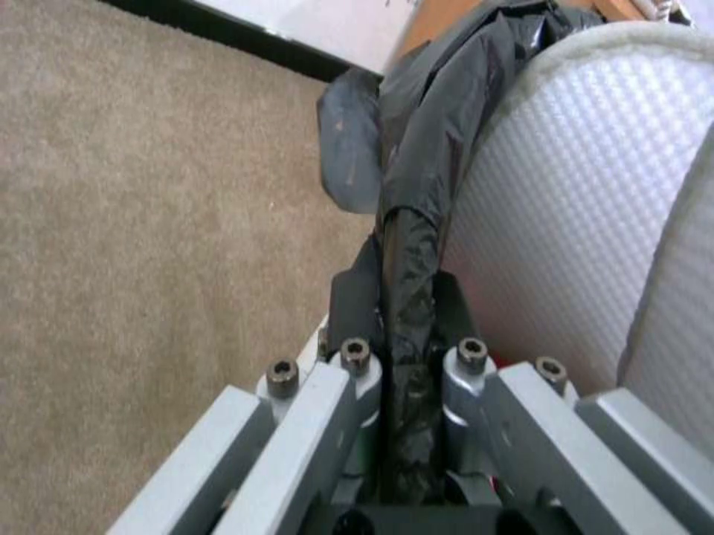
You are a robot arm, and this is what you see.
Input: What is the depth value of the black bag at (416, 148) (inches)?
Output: I'd say 4.2 inches.
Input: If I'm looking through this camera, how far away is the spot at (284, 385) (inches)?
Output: I'd estimate 3.4 inches.
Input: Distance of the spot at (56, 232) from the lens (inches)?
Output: It's roughly 18.1 inches from the lens.
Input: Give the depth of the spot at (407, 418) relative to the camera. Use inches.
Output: Maybe 3.4 inches.
